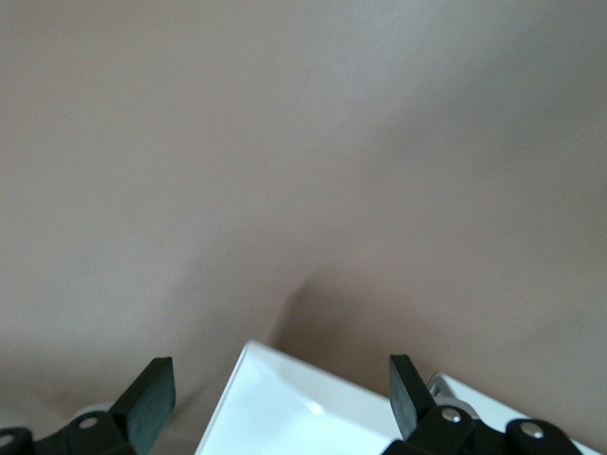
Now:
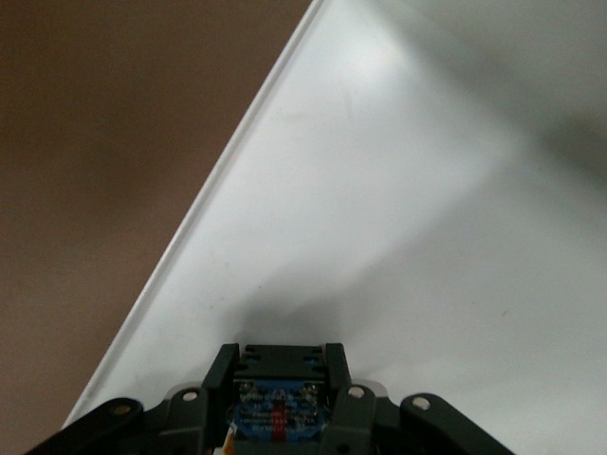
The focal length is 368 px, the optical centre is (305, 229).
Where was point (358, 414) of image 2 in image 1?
on the gripper
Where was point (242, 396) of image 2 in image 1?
moved
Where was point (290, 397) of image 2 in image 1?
out of view
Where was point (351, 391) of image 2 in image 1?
on the gripper
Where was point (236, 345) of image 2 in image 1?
on the gripper
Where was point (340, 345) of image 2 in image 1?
on the gripper
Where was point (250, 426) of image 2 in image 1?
out of view
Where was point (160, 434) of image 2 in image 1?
on the gripper
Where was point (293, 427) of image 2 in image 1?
out of view
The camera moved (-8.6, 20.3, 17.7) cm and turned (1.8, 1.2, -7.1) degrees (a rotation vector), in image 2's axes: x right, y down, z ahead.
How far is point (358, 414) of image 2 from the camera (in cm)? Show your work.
In image 1: it moves with the camera, so can't triangulate
Depth by eye ≈ 10.4 cm
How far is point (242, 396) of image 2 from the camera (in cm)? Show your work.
In image 1: it moved, so can't triangulate
Depth by eye ≈ 13.0 cm
